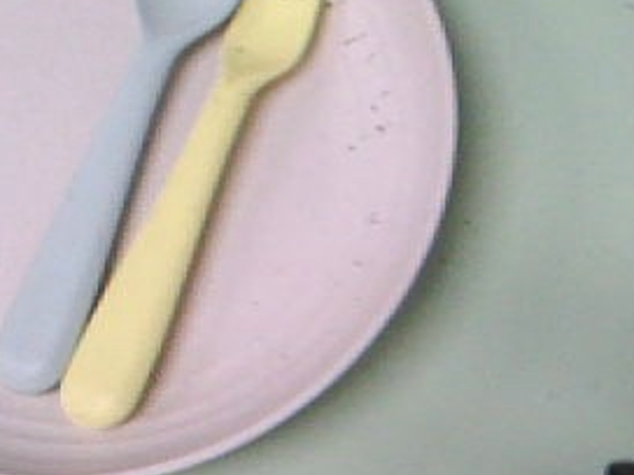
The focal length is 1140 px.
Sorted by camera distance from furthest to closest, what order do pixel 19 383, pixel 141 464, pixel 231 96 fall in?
1. pixel 231 96
2. pixel 19 383
3. pixel 141 464

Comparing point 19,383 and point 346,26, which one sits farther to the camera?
point 346,26

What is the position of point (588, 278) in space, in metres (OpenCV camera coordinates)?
(0.074, 0.011, 0.310)

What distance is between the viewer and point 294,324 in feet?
0.996

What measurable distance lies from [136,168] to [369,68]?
7.2 cm

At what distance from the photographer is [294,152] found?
0.325m

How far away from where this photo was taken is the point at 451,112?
298 millimetres

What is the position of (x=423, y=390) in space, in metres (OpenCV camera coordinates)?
(0.028, 0.041, 0.303)

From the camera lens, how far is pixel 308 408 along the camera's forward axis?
0.303 metres

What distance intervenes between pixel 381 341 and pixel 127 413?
7.0cm

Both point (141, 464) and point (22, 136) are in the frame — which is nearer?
point (141, 464)

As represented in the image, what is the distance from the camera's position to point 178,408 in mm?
294

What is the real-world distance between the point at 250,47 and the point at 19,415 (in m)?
0.121

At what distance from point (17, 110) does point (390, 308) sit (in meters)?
0.130

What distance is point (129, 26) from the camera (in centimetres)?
34.3

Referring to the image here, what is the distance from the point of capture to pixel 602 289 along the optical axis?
309 mm

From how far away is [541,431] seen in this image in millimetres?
297

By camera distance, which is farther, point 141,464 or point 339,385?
point 339,385

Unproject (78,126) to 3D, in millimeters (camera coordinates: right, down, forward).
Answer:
(-69, -32, 332)

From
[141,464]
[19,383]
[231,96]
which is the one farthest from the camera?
[231,96]

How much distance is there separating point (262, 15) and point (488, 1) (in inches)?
2.66

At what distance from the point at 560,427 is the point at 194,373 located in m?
0.097

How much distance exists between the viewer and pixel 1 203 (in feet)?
1.066
